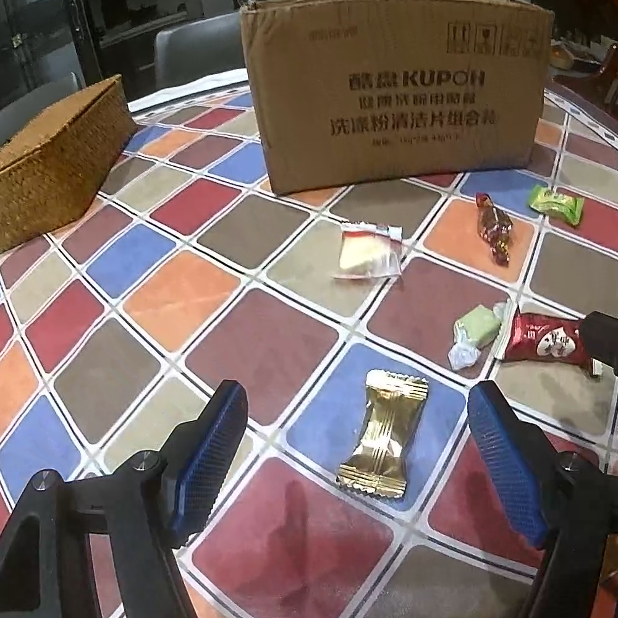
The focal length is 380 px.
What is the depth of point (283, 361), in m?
0.197
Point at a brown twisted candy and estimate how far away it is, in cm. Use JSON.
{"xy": [495, 232], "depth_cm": 23.7}
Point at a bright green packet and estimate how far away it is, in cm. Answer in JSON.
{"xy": [557, 204], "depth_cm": 26.2}
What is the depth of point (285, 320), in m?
0.216
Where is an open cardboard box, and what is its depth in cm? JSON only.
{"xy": [393, 90], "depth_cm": 24.4}
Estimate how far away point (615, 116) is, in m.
0.690
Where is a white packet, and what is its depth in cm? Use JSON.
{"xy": [368, 257], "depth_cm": 23.2}
